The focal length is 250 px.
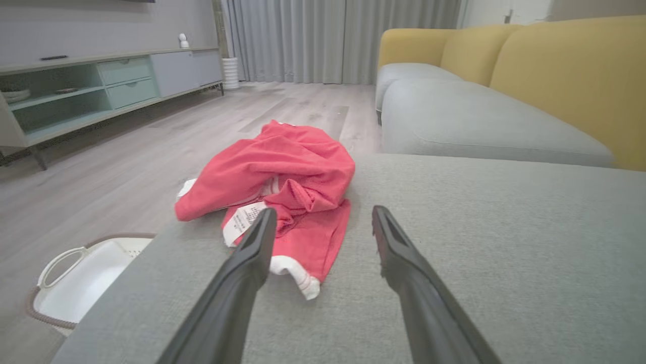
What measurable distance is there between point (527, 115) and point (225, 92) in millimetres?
3064

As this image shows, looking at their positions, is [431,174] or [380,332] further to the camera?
[431,174]

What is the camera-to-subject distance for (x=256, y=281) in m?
0.080

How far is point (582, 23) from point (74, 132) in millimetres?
2983

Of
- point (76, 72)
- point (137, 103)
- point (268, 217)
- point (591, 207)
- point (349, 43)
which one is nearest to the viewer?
point (268, 217)

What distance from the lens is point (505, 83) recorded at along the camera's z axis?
4.196ft

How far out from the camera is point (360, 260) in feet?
0.815

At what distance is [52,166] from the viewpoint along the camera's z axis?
1.306 m

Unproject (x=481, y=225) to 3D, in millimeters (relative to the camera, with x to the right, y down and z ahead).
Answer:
(183, 38, 282)

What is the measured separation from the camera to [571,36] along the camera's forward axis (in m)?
0.864

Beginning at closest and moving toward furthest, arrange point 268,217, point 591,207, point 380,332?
point 268,217, point 380,332, point 591,207

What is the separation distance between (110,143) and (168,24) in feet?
4.934

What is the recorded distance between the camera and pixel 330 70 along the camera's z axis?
3530mm

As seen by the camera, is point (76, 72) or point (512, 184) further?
point (76, 72)

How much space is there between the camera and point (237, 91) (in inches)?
121.53

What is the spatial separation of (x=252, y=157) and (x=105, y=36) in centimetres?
241.8

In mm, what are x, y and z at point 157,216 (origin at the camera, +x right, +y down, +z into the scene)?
(-635, 90, 933)

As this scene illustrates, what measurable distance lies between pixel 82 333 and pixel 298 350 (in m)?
0.195

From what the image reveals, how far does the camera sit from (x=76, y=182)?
1157 millimetres

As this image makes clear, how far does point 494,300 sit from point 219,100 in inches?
115.17

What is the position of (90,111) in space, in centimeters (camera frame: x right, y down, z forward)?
(-154.5, -53.8, 157.1)

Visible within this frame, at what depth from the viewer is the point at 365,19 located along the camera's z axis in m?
3.171

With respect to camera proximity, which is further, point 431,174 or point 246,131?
point 246,131
